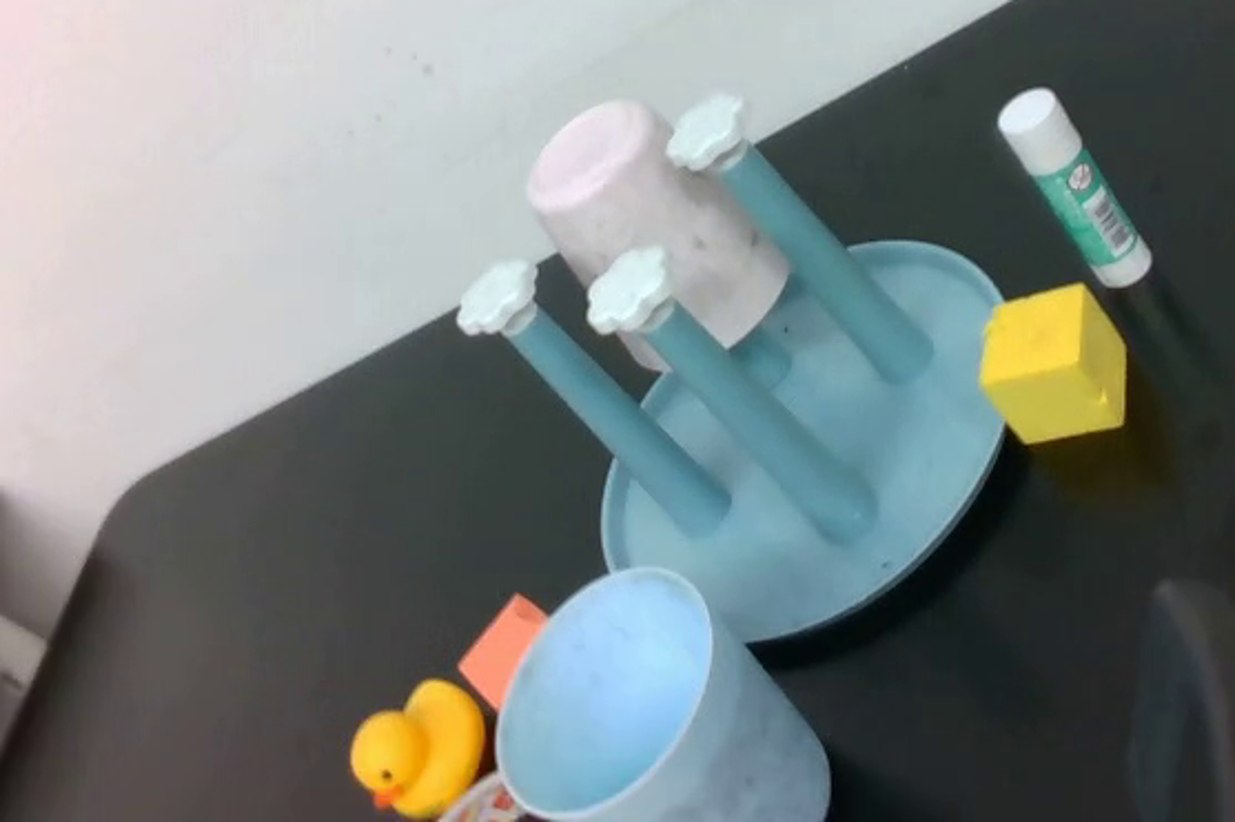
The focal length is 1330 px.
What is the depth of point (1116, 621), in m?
0.356
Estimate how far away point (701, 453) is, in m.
0.492
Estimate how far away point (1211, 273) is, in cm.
41.5
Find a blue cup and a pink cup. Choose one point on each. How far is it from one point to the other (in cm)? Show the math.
Blue cup: at (644, 716), depth ≈ 38.4 cm
Pink cup: at (608, 196), depth ≈ 42.2 cm
Offset in the image plane ≈ 15.3 cm
Depth offset = 42.2 − 38.4 = 3.8 cm
Distance = √(offset in the image plane² + depth offset²) = √(15.3² + 3.8²) = 15.8 cm
